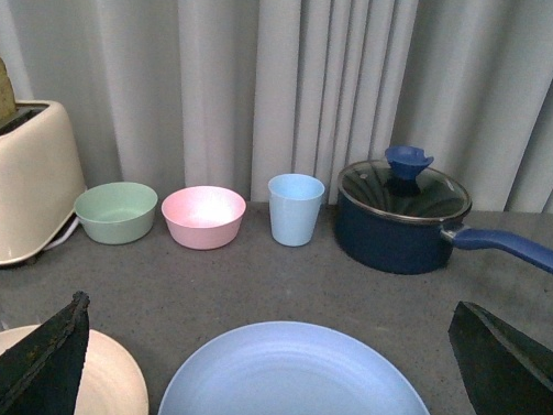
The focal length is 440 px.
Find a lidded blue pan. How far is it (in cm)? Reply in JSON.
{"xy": [400, 216], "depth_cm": 50.4}
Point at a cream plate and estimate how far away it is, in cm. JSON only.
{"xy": [114, 397], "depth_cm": 37.5}
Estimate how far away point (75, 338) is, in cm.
9.1
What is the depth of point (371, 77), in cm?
58.7
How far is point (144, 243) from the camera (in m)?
0.594
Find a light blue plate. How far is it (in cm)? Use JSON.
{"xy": [296, 402], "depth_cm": 38.3}
